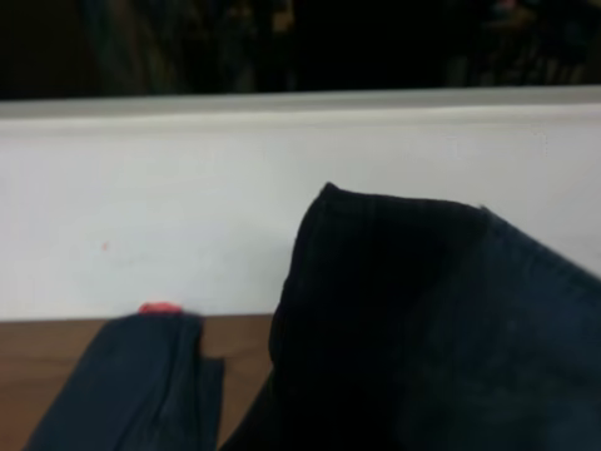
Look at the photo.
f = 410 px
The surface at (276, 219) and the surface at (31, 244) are 37 centimeters apart.
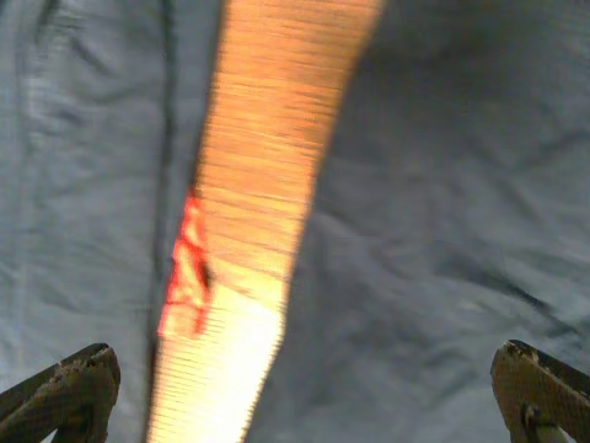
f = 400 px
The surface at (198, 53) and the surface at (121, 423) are 23 centimeters apart.
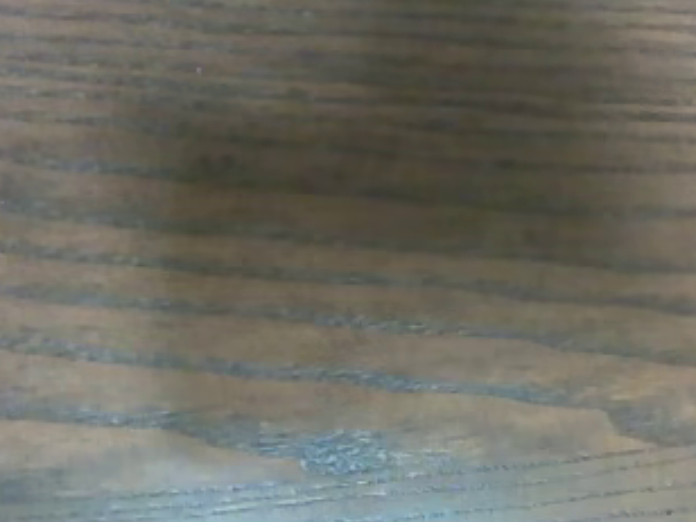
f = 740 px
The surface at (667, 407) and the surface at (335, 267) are 10 centimeters apart.
